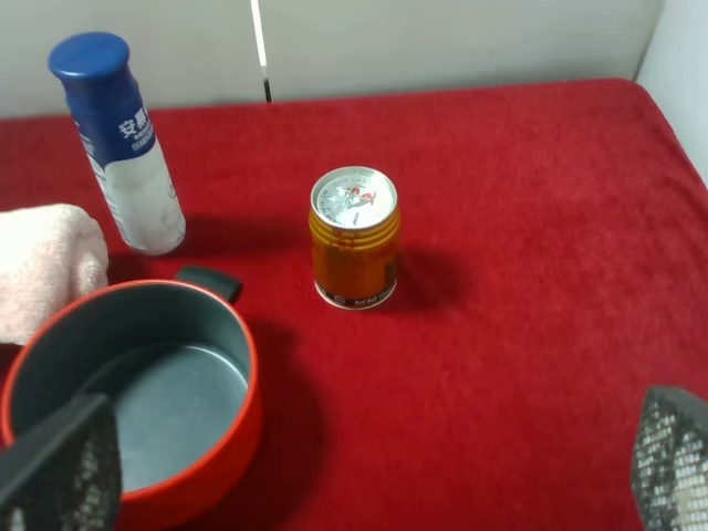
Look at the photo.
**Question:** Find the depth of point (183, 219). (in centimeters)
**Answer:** 54.8

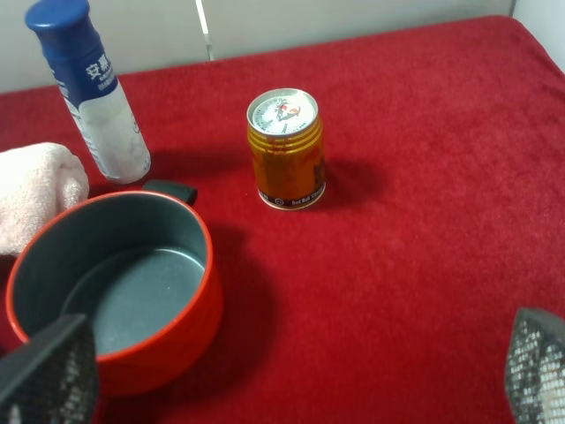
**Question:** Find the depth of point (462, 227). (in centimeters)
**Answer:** 46.2

